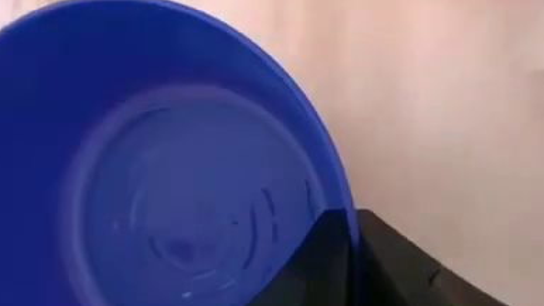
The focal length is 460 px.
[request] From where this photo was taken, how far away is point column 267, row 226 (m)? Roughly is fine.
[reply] 0.13 meters
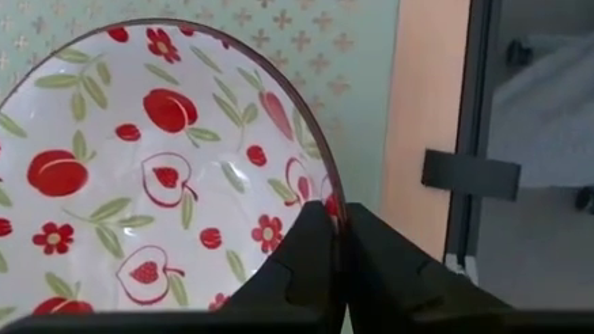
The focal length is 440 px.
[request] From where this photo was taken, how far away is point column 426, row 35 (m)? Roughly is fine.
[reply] 0.31 meters
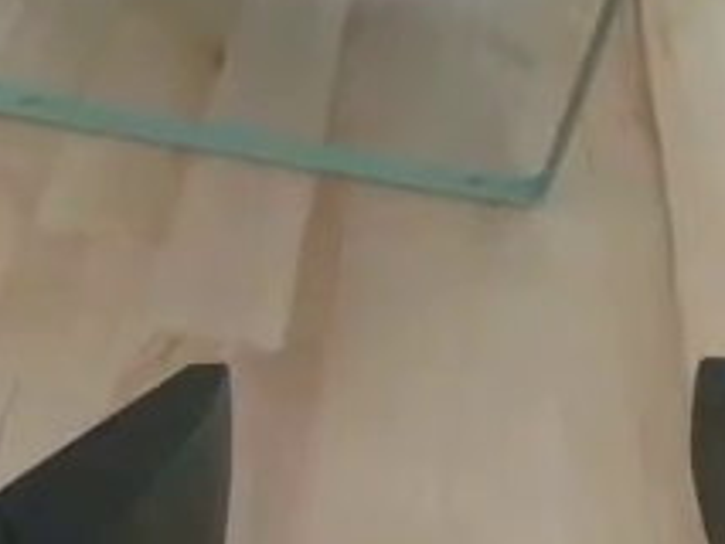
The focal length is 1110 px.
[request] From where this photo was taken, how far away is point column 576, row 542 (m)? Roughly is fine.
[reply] 0.34 meters
